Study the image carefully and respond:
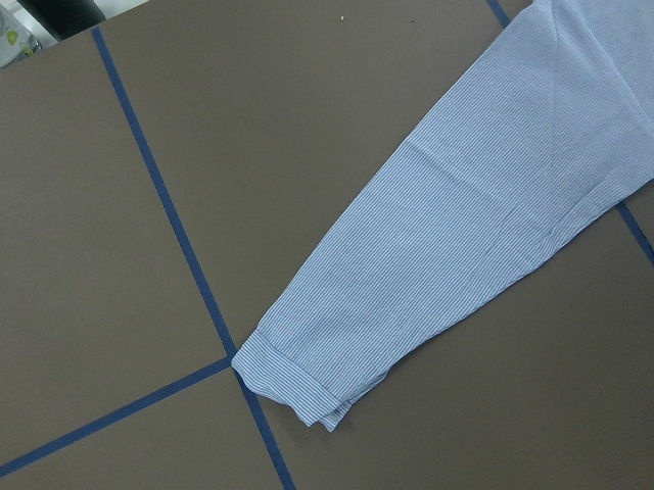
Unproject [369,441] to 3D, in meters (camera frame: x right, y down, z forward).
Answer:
(0.038, 0.178, 0.437)

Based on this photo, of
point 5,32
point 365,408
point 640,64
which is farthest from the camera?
point 5,32

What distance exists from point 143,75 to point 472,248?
0.392m

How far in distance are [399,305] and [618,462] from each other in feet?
0.779

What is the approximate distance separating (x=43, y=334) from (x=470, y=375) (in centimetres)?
41.6

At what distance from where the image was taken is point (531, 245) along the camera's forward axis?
45.8cm

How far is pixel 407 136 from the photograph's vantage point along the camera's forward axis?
487mm

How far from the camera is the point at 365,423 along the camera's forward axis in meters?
0.440

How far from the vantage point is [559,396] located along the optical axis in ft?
1.424

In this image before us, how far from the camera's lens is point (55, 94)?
1.695 ft

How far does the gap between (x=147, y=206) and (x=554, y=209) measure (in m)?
0.406

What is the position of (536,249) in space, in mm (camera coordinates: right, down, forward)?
(201, 2, 457)

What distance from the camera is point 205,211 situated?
1.585 ft

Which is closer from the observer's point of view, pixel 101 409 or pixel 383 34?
pixel 101 409

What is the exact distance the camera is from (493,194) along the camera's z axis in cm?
46.9

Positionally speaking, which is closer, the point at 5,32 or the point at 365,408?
the point at 365,408

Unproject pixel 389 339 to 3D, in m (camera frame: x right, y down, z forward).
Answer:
(0.058, 0.086, 0.446)

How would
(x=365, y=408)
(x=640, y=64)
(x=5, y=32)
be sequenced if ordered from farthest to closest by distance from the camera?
1. (x=5, y=32)
2. (x=640, y=64)
3. (x=365, y=408)

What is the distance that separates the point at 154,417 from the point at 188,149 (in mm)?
268

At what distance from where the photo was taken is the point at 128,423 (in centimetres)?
45.0

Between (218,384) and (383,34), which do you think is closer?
(218,384)

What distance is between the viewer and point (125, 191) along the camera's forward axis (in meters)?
0.492

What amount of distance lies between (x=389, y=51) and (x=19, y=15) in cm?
48.2
